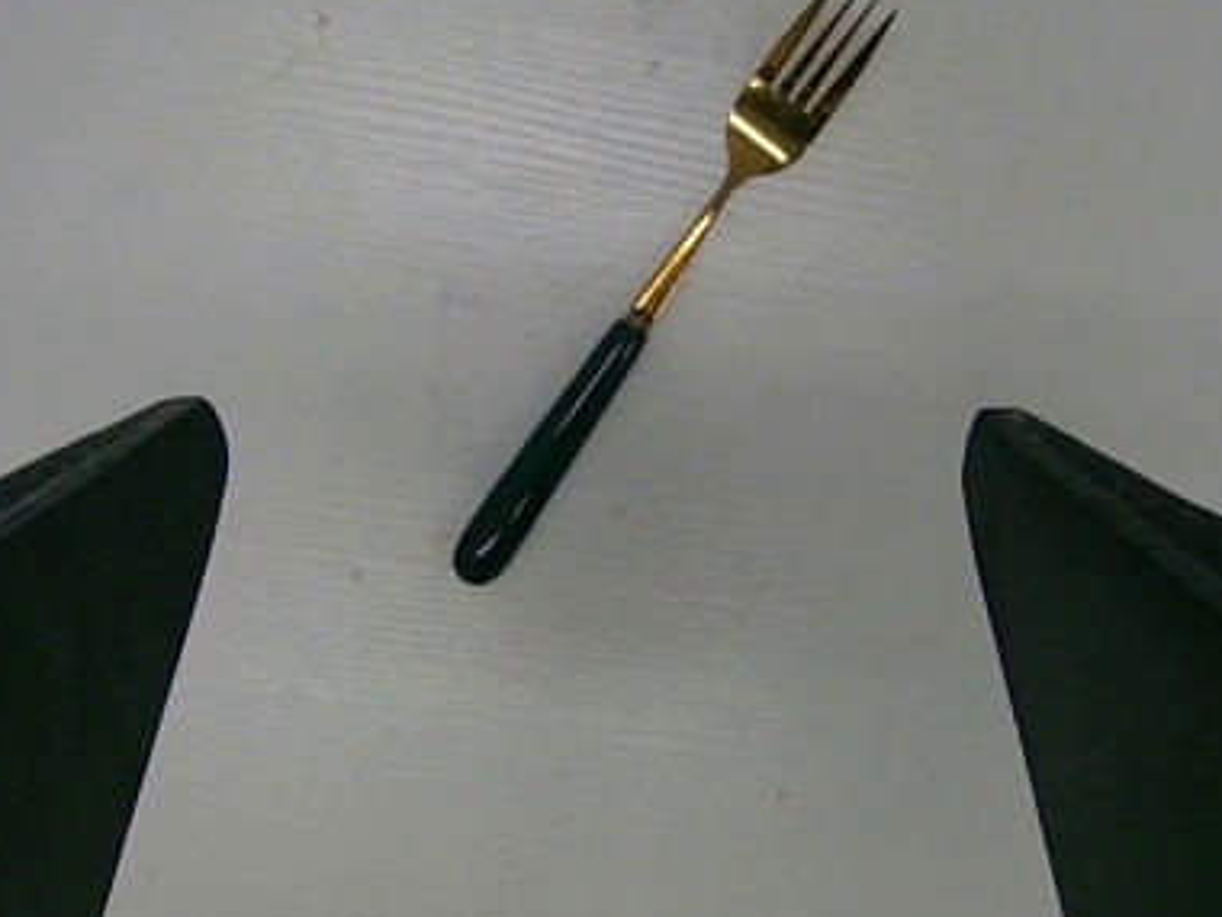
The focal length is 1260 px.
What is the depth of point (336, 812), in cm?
34.8
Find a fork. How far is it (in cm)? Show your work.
Location: (815, 65)
Edge pixels: (454, 568), (858, 3)
Size in the image = sqrt((858 - 454)^2 + (568 - 3)^2) = 695 px
Real size ≈ 18.8 cm
Depth = focal length * real size / size in the image = 1260 * 18.8 / 695 = 34.1 cm
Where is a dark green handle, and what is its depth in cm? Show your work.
Location: (512, 506)
Edge pixels: (466, 580), (630, 318)
Size in the image = sqrt((630 - 466)^2 + (580 - 318)^2) = 309 px
Real size ≈ 8.3 cm
Depth = focal length * real size / size in the image = 1260 * 8.3 / 309 = 33.8 cm
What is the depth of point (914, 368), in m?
0.347
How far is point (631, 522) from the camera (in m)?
0.347
